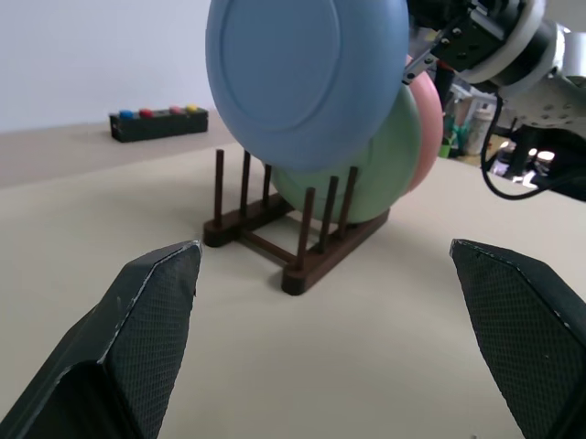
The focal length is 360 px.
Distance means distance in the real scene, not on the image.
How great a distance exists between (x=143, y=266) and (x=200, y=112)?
67.1cm

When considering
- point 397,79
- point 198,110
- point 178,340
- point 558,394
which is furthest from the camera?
point 198,110

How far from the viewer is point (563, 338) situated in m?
0.06

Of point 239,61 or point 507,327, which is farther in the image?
point 239,61

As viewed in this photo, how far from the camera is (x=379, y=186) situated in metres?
0.35

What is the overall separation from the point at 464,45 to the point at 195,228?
29.9cm

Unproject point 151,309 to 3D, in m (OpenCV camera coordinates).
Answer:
(-0.028, 0.017, 0.070)

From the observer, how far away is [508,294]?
0.249ft

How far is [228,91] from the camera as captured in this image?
11.90 inches

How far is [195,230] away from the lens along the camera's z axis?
0.39m

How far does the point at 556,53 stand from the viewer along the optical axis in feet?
0.86

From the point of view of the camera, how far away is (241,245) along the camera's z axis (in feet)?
1.23

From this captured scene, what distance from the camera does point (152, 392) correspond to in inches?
2.71

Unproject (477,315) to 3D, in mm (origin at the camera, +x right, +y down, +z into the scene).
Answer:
(46, 23, 90)

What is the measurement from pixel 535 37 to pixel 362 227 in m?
0.23

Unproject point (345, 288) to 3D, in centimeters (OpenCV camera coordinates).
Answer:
(4.8, 6.1, 33.4)

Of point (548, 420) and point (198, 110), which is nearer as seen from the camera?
point (548, 420)

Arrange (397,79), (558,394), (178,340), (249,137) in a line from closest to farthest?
1. (558,394)
2. (178,340)
3. (397,79)
4. (249,137)

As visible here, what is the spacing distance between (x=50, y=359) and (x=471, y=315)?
3.68 inches

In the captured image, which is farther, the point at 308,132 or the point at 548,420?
the point at 308,132

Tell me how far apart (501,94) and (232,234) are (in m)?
0.28

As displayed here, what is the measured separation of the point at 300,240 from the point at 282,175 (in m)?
0.12

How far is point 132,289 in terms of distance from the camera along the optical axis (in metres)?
0.07
